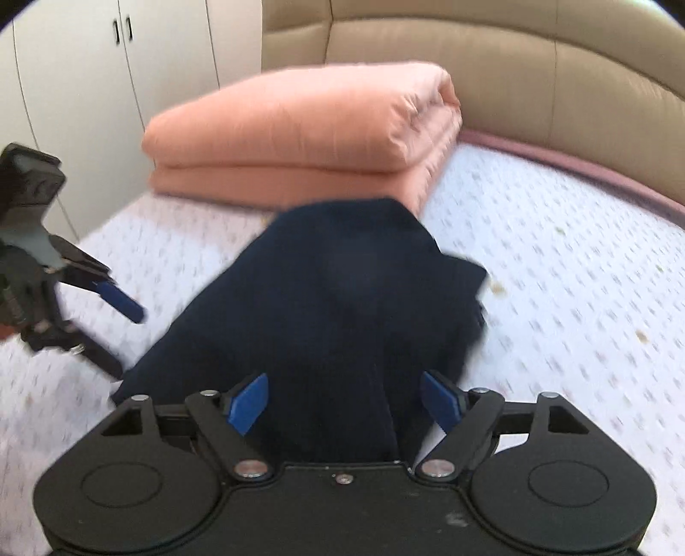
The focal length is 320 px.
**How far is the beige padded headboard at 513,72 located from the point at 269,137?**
around 67.4 cm

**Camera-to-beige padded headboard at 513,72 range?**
around 57.9 cm

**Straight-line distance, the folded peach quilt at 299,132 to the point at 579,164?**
around 71.7 cm

